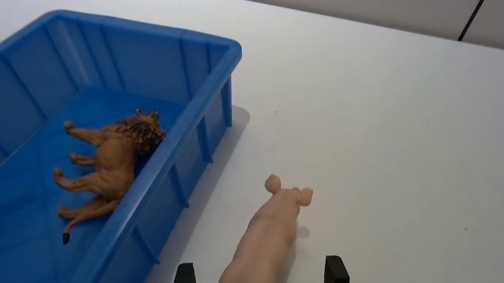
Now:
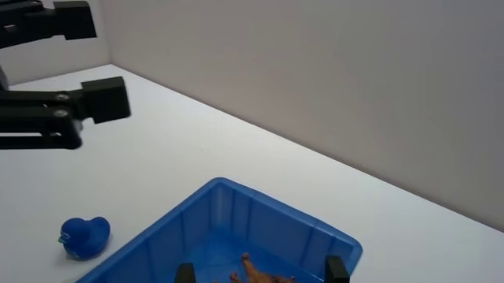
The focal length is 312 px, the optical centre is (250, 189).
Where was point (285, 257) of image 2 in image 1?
[170, 97]
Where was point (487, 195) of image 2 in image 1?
out of view
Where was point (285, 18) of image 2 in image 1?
out of view
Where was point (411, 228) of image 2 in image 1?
[318, 45]
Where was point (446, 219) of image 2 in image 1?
[357, 30]
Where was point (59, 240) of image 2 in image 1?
out of view
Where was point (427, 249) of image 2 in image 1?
[336, 61]
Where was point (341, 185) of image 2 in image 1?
[239, 19]
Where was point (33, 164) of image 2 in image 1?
out of view
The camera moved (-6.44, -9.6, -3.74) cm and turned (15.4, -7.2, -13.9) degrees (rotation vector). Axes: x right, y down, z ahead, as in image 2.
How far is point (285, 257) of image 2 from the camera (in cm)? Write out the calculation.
In image 1: (170, 97)
Lens distortion: small
Without the rotation = (170, 97) rotated by (-15.4, 7.2, 13.9) degrees = (226, 173)
Parallax in y = 173 - 257 = -84 px
Pixels from centre = 173 - 189 = -16 px
Depth = (focal length * move down - pixels from centre * move ahead) / parallax = (312 * (-9.6) - (-16) * (-3.74)) / (-84) = (-2995.2 - 59.84) / (-84) = -3055.04 / (-84) = 36.4 cm
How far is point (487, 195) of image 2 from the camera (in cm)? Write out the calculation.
In image 1: out of view, so can't triangulate
Depth by eye ~ 43.9 cm
